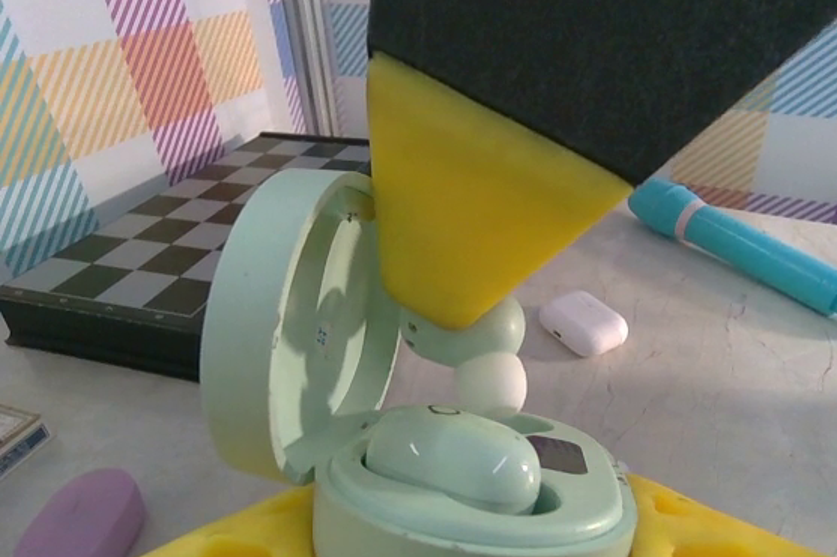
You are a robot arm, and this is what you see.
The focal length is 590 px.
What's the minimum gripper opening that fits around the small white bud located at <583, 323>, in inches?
Roughly 2.1 inches.
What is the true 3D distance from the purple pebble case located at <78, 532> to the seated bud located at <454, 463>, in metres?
Roughly 0.286 metres.
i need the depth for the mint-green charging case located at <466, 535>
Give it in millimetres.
Roughly 55 millimetres.
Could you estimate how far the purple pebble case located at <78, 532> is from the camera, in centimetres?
Roughly 26.8 centimetres.
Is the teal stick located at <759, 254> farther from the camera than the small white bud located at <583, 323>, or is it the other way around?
The teal stick.
